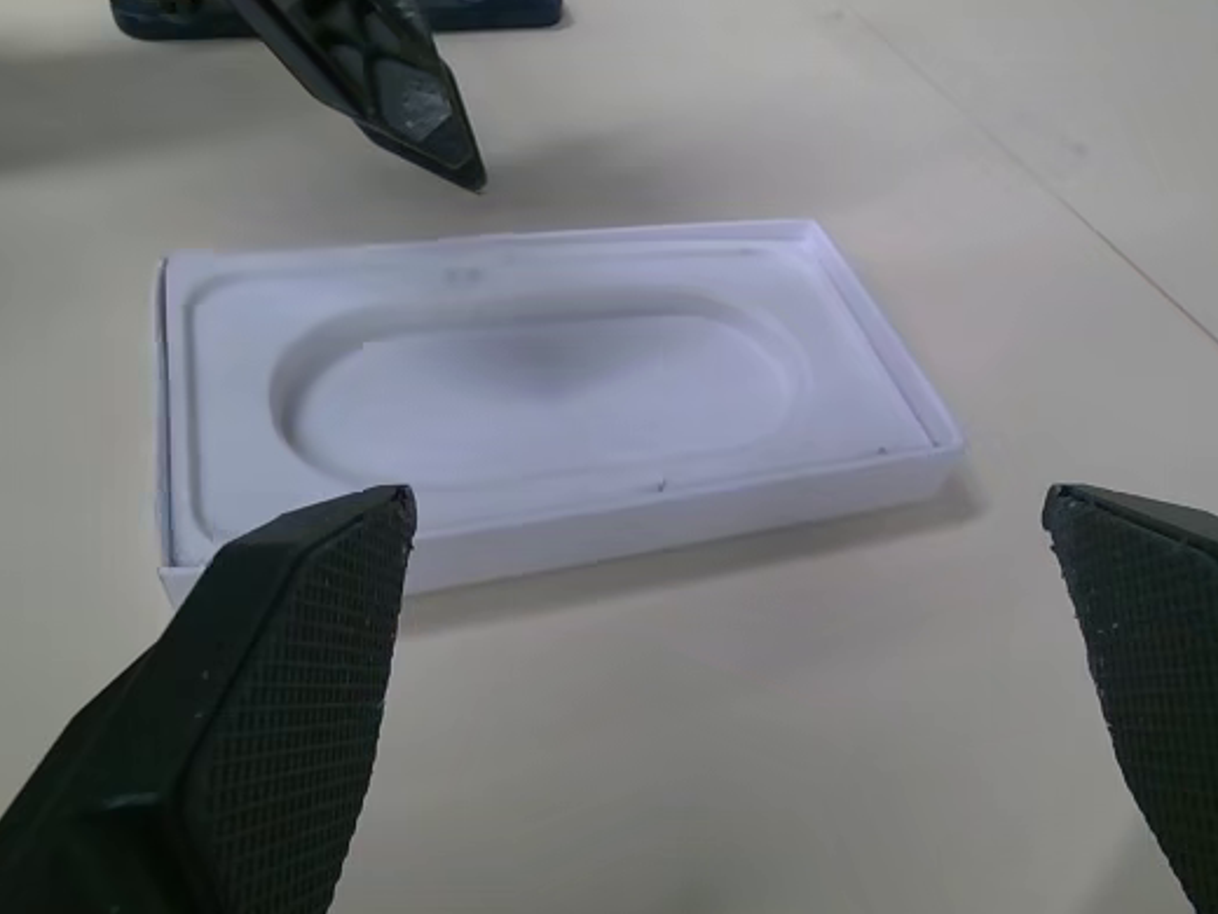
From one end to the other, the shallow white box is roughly 0.179m.
